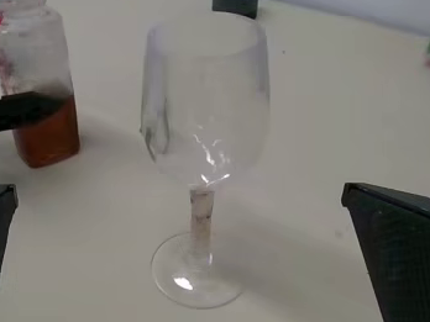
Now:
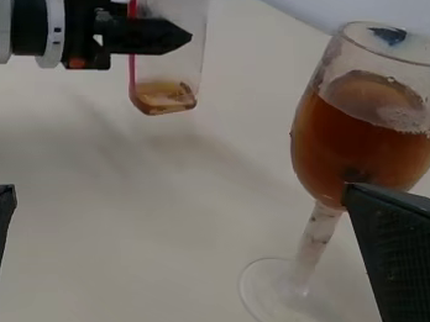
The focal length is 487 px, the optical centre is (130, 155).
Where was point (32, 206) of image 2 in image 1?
out of view
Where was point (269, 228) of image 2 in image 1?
[170, 206]
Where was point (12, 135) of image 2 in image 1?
out of view
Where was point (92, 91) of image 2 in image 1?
out of view
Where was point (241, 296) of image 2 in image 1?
[155, 282]
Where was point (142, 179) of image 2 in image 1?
[43, 194]
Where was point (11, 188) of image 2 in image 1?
on the gripper
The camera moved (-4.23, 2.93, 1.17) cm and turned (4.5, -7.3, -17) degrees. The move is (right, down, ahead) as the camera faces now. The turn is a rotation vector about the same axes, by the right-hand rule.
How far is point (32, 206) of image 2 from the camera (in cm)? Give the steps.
Match in image 1: out of view, so can't triangulate
Depth by eye ≈ 35.1 cm
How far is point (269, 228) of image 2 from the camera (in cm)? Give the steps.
Match in image 1: (170, 206)
Lens distortion: small
With the camera's turn undone = (170, 206) rotated by (-4.5, 7.3, 17) degrees = (210, 265)
Shift in x = 210 - 269 = -59 px
Pixels from centre = 210 - 130 = 80 px
Depth = (focal length · move right - pixels from centre · move ahead) / shift = (487 · (-4.23) - 80 · 1.17) / (-59) = (-2060.01 - 93.6) / (-59) = -2153.61 / (-59) = 36.5 cm
